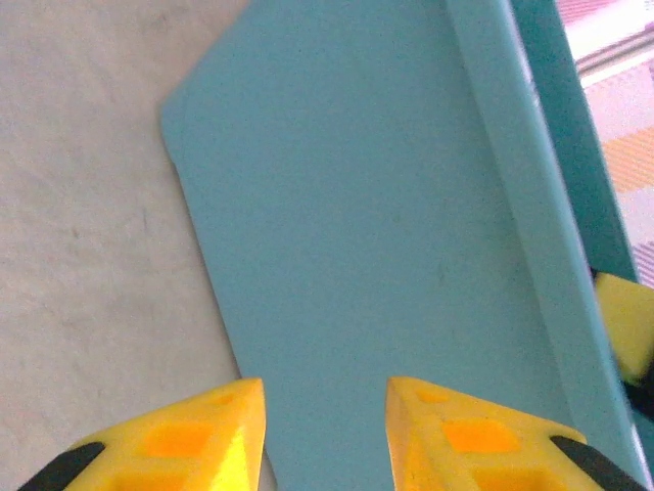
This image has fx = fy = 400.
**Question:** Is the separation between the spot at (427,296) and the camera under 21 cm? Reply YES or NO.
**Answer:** YES.

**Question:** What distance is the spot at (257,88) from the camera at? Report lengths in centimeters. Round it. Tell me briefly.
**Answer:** In this image, the depth of the spot at (257,88) is roughly 18 cm.

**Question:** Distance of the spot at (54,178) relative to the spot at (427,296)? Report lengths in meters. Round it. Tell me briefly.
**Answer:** The 3D distance between the spot at (427,296) and the spot at (54,178) comes to 0.17 m.

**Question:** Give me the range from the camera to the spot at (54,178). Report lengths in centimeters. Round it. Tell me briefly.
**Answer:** The spot at (54,178) sits 18 cm from the camera.

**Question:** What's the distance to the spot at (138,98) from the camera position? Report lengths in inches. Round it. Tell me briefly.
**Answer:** The estimated depth of the spot at (138,98) from the camera is 9 in.

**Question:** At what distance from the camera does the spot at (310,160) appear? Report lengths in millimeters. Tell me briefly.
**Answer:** The spot at (310,160) lies at roughly 168 mm from the camera.

